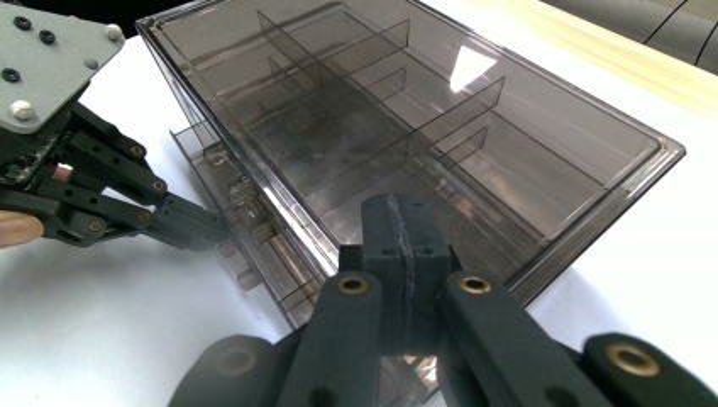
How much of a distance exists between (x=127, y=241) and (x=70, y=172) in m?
0.068

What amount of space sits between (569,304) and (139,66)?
412 millimetres

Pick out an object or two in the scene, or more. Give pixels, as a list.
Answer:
- box (508,170)

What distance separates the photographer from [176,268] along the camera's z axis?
231mm

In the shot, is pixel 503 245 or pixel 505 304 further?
pixel 503 245

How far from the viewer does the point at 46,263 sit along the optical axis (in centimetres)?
23.9

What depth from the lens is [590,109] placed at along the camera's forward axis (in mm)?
154

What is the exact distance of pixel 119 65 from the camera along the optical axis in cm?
36.2

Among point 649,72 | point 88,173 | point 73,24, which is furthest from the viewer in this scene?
point 649,72

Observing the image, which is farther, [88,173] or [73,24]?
[88,173]

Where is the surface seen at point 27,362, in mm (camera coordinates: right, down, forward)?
(-184, 89, 205)

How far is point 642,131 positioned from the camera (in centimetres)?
14.1

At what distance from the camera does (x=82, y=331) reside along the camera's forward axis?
0.696 feet

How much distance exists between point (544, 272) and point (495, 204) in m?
0.113

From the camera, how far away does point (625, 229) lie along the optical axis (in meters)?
0.228

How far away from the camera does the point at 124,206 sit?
18.7 cm

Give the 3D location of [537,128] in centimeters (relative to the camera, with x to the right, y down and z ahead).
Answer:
(8.9, -3.7, 18.2)

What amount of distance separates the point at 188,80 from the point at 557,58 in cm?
31.4
